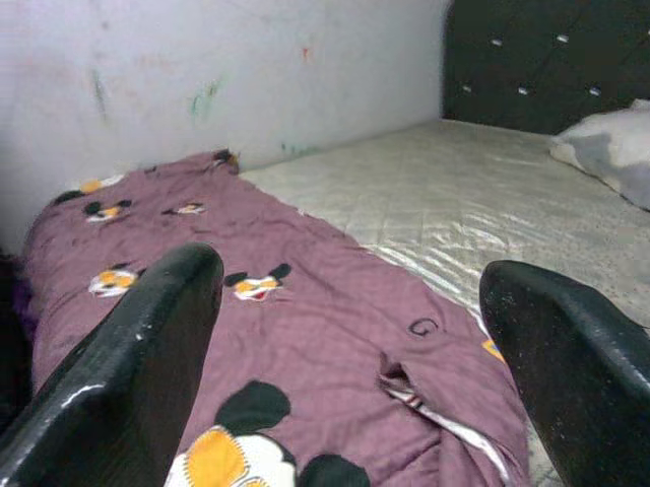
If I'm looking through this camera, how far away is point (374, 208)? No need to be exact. 1123mm
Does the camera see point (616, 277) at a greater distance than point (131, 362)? Yes
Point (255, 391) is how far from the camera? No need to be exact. 574mm
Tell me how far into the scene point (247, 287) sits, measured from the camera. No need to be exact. 807mm
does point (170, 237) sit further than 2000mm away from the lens No
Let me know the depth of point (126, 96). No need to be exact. 1265mm
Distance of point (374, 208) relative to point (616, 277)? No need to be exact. 569mm
